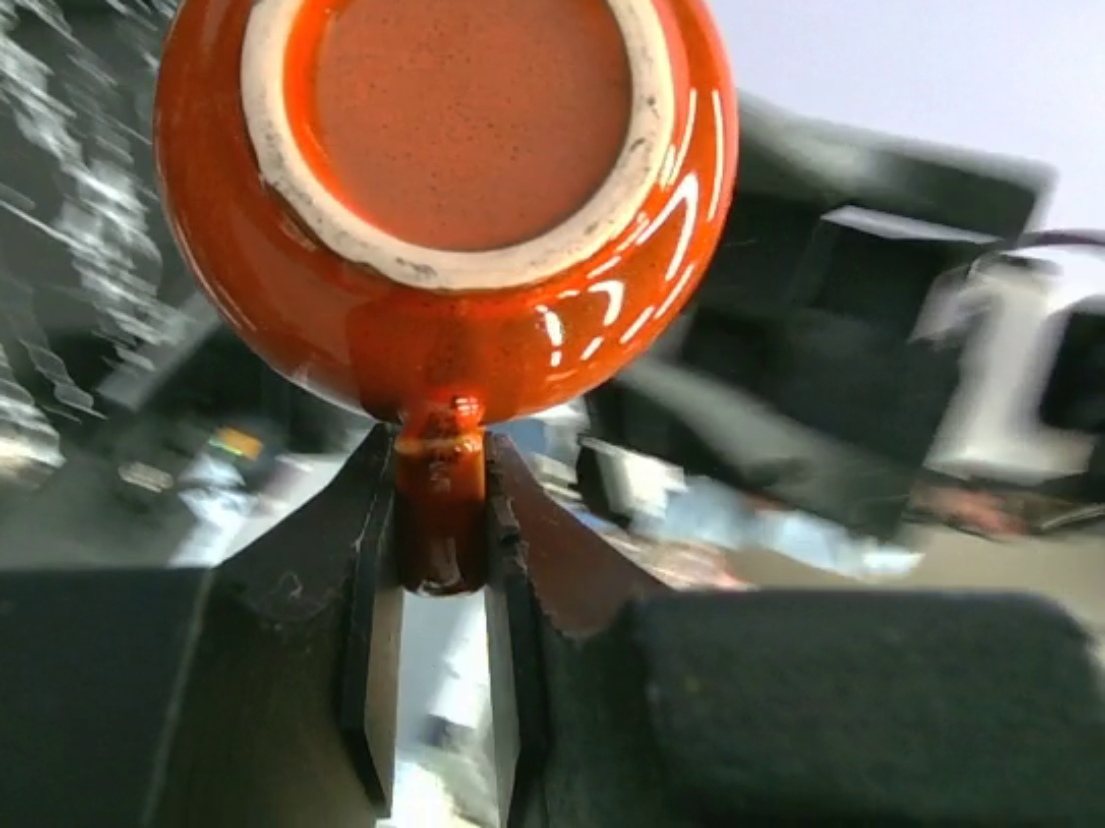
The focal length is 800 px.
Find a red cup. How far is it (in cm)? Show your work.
Pixel: (446, 116)
Edges: (239, 332), (706, 13)
Size in pixels = sqrt((706 - 239)^2 + (332 - 13)^2) = 566 px
Actual size: about 7.3 cm
Distance = focal length * actual size / size in pixels = 800 * 7.3 / 566 = 10.3 cm
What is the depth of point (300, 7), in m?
0.093
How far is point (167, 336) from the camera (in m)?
0.513
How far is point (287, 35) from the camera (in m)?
0.093
